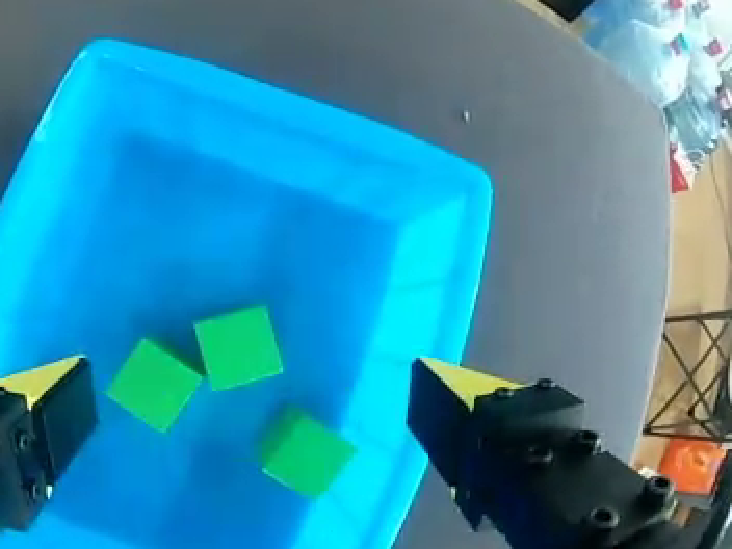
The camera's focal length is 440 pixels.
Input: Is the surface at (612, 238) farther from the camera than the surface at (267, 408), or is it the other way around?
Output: surface at (612, 238)
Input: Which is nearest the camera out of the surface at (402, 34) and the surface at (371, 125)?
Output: surface at (371, 125)
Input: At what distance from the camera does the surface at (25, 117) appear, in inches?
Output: 6.8
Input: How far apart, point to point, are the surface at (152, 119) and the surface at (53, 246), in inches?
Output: 2.9
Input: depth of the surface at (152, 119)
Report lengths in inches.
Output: 6.6
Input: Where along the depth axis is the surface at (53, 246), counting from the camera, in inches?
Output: 6.2
